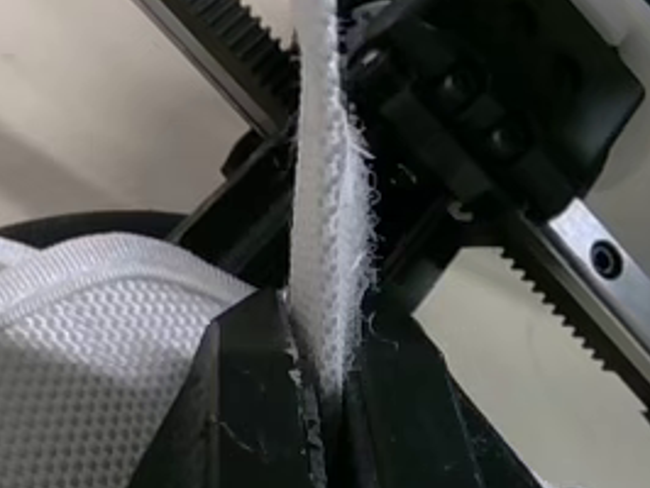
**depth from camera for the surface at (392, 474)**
~2.6 inches

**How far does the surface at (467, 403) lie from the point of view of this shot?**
~3.0 inches

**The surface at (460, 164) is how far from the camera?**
~5.4 inches

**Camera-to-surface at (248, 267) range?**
~4.9 inches

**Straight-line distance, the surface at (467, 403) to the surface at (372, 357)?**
~0.4 inches

